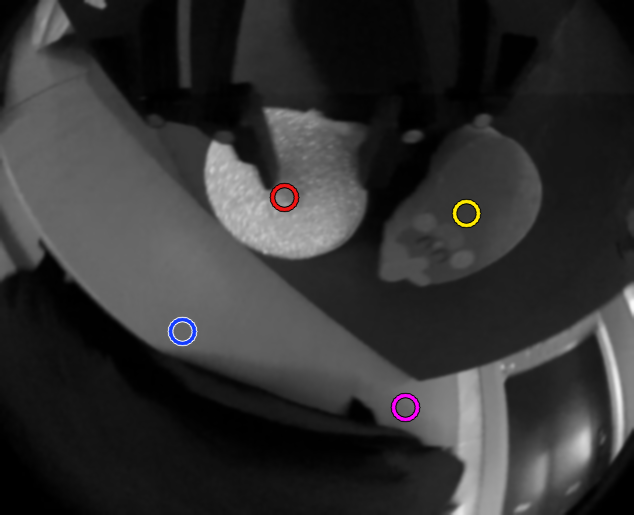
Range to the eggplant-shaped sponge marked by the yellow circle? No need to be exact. I'd say 104 millimetres.
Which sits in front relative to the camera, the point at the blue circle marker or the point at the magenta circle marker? Looks like the point at the blue circle marker.
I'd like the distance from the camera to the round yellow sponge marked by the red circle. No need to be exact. It's about 138 millimetres away.
